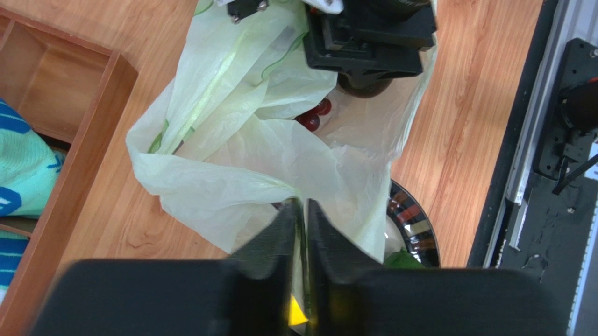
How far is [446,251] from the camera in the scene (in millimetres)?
367

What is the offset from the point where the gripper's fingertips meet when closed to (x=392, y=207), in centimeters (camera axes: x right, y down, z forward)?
(10.0, 2.2, 18.8)

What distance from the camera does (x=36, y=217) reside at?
27.5 cm

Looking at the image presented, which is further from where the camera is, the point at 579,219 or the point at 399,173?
the point at 579,219

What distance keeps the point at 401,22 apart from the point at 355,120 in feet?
0.451

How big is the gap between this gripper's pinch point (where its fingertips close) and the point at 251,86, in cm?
11.4

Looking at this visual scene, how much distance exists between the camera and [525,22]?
1.349 feet

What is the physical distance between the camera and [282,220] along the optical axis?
0.368ft

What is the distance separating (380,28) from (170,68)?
9.32 inches

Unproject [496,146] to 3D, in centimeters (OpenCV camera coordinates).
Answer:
(25.1, -3.1, 39.0)

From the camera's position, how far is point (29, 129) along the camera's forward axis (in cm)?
24.7

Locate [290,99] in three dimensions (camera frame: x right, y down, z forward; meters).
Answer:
(-0.010, -0.057, 0.243)

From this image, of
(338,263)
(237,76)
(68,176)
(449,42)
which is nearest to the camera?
(338,263)

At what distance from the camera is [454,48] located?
15.31 inches

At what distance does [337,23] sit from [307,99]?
0.077 metres

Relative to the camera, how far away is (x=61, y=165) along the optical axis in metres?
0.265

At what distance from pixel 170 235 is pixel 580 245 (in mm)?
510

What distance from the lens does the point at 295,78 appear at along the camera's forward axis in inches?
9.48

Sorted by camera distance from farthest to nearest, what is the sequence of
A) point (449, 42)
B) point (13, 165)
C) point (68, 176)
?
point (449, 42) > point (68, 176) > point (13, 165)

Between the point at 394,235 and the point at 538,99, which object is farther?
the point at 538,99

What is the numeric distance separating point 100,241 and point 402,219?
1.044 feet

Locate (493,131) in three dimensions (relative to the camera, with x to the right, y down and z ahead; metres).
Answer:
(0.247, -0.051, 0.391)

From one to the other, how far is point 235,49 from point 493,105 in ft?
1.154

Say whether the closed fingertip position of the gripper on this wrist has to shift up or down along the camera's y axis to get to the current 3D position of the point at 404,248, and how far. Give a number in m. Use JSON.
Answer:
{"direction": "down", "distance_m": 0.069}

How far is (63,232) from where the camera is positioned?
0.283 meters

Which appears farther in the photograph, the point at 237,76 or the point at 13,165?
the point at 13,165

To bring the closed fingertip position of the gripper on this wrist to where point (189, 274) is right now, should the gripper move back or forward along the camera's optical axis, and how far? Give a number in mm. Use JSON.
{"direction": "back", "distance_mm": 117}
